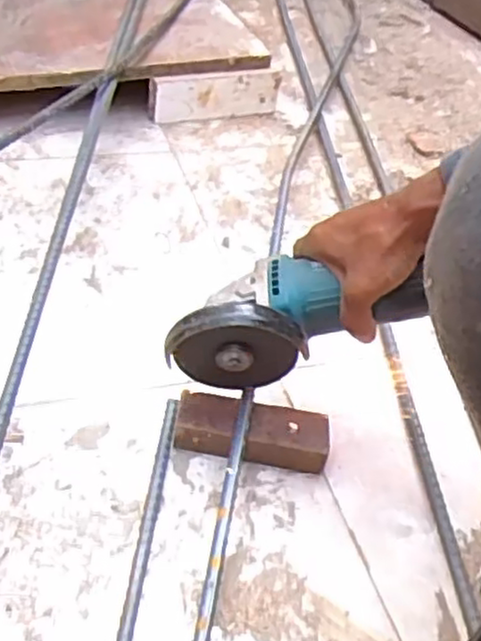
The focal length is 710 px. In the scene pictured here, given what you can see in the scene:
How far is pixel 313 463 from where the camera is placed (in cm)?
58.8

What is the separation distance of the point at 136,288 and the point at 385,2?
993 mm

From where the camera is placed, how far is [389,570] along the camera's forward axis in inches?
21.81

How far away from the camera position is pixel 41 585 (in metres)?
0.50

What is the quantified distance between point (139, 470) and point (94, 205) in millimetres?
379

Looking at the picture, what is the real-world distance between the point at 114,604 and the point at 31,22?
32.61 inches

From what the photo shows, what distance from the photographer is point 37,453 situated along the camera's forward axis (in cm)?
57.2

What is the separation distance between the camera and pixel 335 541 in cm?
56.1

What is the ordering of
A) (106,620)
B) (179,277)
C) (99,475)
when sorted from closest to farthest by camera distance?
(106,620)
(99,475)
(179,277)

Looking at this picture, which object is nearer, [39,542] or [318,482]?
[39,542]

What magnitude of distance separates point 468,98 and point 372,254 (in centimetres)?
78.1

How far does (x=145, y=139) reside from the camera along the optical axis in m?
0.97

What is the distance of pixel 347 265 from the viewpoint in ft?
1.72

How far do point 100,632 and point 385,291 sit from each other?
31.2 cm

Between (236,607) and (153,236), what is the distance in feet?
1.44

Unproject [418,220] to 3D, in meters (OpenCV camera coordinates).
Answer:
(0.117, -0.067, 0.485)

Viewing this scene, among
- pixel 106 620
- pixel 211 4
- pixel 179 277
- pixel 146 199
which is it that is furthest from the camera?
pixel 211 4

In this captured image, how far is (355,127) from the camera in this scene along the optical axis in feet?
3.50

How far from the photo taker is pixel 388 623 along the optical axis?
0.52 metres

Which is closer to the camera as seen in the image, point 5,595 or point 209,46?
point 5,595

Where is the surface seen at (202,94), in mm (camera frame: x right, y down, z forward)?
(-55, -315, 984)

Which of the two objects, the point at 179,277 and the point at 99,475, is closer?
the point at 99,475

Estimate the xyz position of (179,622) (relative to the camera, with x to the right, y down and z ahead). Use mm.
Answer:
(-43, 213, 493)
